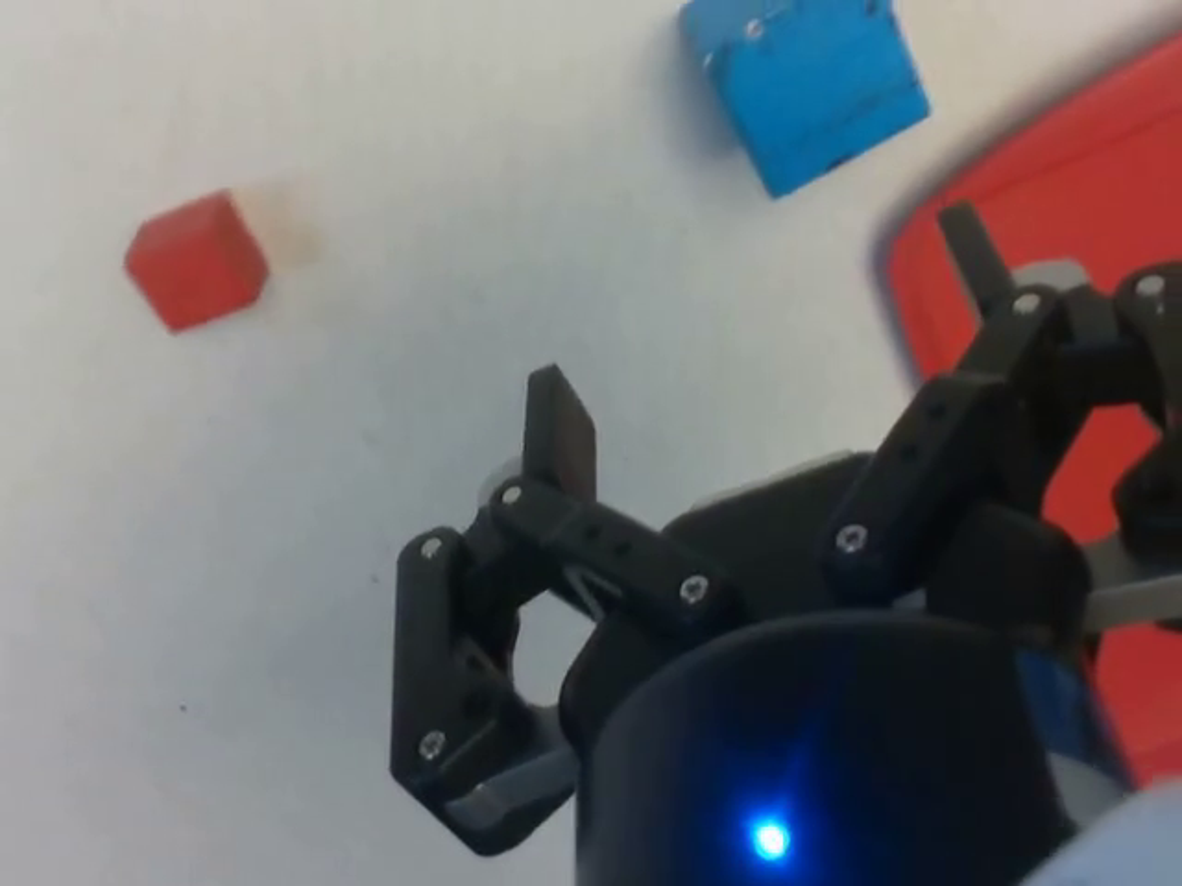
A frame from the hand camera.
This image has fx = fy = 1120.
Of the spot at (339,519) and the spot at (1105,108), the spot at (339,519) is lower.
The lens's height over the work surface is 35.2 centimetres.
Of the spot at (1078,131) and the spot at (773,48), the spot at (773,48) is higher.
